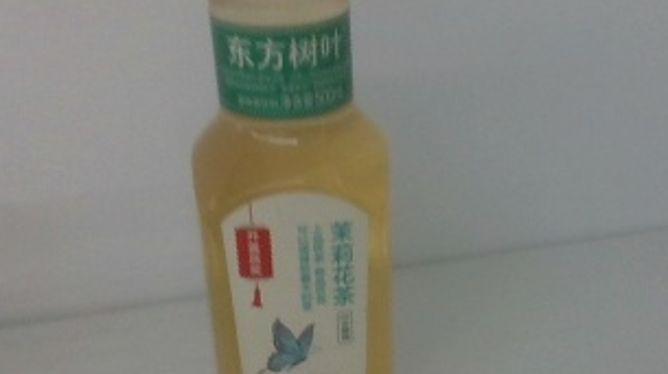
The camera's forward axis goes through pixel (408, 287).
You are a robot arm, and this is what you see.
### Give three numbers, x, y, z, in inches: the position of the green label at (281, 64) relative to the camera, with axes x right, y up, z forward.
[-1.5, 2.5, 11.2]

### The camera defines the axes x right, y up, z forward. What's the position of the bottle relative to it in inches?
[-1.4, 1.5, 11.5]

